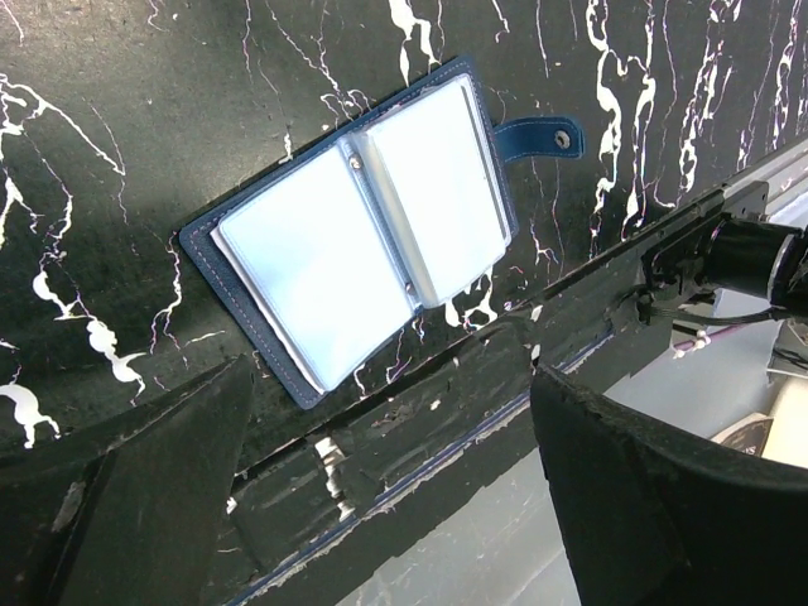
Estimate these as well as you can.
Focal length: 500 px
object width the small navy folding card holder: 99 millimetres.
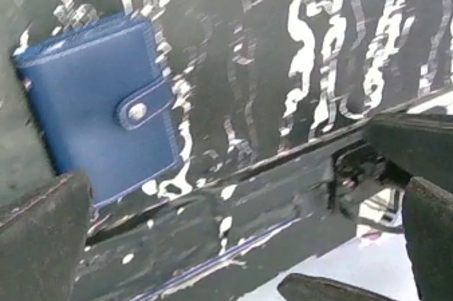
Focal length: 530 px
object width the navy card holder: 79 millimetres.
